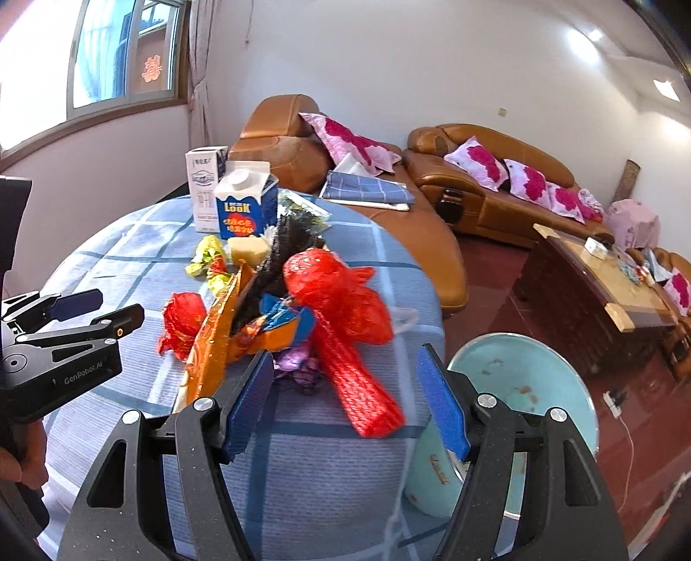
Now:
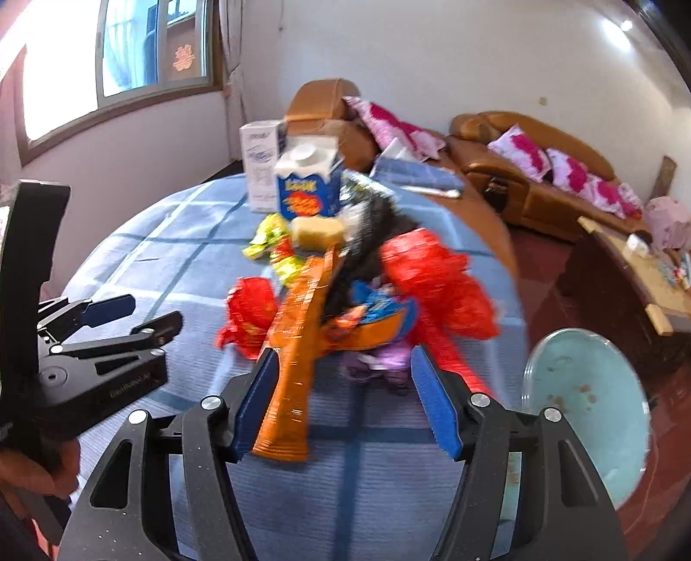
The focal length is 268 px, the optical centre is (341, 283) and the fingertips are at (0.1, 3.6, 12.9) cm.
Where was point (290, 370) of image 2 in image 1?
[205, 371]
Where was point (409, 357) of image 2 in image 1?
[306, 360]
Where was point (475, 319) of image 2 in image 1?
[367, 326]
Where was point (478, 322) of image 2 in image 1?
[369, 329]
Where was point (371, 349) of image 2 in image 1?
[274, 353]
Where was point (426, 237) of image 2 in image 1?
[315, 254]
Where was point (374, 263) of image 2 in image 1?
[281, 278]
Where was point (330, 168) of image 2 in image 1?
[262, 191]
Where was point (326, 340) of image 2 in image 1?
[237, 345]
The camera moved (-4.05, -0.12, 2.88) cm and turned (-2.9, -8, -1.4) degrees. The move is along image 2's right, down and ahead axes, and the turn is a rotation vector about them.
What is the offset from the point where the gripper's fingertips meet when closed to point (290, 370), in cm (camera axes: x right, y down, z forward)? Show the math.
In image 1: (205, 371)
Lens distortion: too large to triangulate
Estimated depth ≈ 13.9 cm
Right of the camera ≈ -2.8 cm
Down from the camera ≈ 4.8 cm
Offset = (right, down, depth) - fingertips = (-2.8, 4.8, 13.9) - (0.1, 3.6, 12.9) = (-2.9, 1.2, 1.0) cm
Between the fingers? maybe
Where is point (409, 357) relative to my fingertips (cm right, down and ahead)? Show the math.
In image 1: (306, 360)
Lens distortion: too large to triangulate
Estimated depth ≈ 14.6 cm
Right of the camera ≈ 3.9 cm
Down from the camera ≈ 4.3 cm
Offset = (right, down, depth) - fingertips = (3.9, 4.3, 14.6) - (0.1, 3.6, 12.9) = (3.8, 0.7, 1.7) cm
Between the fingers? maybe
